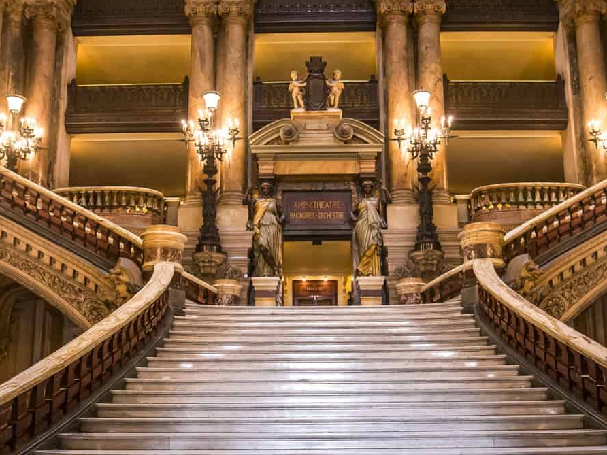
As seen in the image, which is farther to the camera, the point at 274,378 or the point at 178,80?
the point at 178,80

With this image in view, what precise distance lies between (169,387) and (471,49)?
693 inches

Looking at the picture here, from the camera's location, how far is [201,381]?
7.38 m

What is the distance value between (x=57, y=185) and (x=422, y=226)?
1008 cm

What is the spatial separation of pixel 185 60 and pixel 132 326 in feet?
51.6

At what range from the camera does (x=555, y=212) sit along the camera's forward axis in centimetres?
1131

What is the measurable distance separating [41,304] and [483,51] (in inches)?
602

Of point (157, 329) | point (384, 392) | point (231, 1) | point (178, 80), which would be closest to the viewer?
point (384, 392)

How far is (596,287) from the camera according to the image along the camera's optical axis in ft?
35.2

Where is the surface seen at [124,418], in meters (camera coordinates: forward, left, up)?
(6.37, 1.76, -1.89)

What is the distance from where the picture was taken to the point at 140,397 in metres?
7.05

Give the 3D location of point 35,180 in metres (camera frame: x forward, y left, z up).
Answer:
(16.74, 6.64, 1.11)

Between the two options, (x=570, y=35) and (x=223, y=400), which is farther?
(x=570, y=35)

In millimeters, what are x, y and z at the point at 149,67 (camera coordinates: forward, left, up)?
(22364, 5029, 5148)

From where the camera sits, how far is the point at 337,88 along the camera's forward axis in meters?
16.2

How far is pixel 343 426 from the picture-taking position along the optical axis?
620 centimetres

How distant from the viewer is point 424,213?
1297 cm

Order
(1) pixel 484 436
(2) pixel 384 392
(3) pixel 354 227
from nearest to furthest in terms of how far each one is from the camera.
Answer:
(1) pixel 484 436, (2) pixel 384 392, (3) pixel 354 227

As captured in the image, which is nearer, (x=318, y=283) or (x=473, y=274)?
(x=473, y=274)

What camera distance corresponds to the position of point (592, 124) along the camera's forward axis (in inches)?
663

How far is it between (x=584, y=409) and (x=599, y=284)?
16.3ft

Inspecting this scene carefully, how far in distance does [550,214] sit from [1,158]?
1246 centimetres

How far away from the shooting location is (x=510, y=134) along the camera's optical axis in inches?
762
